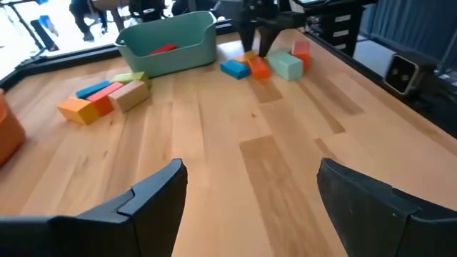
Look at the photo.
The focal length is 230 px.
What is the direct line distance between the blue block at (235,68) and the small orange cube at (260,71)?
They're about 0.049 m apart.
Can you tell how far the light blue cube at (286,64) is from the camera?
Its depth is about 0.392 m.
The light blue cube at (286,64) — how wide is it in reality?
About 0.039 m across.
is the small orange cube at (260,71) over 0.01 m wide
Yes.
